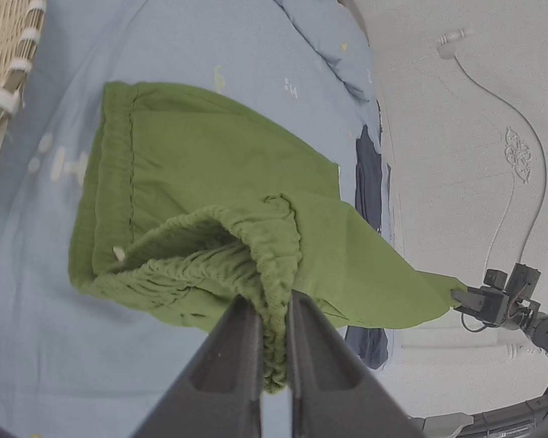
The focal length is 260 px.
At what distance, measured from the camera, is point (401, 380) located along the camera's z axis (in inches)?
34.45

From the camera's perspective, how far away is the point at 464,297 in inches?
14.70

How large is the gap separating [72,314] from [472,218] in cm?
110.8

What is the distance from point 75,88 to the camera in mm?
169

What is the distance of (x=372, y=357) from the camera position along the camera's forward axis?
0.669 meters

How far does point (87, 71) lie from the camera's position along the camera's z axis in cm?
17.6

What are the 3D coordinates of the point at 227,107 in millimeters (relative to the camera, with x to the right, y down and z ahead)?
(-60, -141, 309)

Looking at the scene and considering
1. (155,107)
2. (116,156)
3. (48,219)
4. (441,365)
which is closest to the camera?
(48,219)

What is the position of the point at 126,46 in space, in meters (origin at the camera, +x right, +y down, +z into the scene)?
(-0.155, -0.170, 0.205)

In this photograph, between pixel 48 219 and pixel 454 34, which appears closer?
pixel 48 219

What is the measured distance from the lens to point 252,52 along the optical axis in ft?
1.244

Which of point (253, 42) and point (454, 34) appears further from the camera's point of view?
point (454, 34)

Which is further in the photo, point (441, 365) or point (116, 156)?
point (441, 365)

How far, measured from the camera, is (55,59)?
0.151 metres

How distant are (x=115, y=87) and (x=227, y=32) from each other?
23.3 cm

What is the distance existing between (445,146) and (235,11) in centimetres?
98.1

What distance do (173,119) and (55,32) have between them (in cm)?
14.3

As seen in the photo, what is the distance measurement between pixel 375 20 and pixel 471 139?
3.663ft

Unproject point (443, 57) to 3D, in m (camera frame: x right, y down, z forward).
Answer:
(0.850, -0.748, 0.966)

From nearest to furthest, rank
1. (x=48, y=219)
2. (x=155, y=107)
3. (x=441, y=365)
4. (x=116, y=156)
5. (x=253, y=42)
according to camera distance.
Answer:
(x=48, y=219) → (x=116, y=156) → (x=155, y=107) → (x=253, y=42) → (x=441, y=365)

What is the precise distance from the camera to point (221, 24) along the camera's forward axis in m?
0.320

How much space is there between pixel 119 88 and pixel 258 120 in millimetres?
206

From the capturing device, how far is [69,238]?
17.4 cm
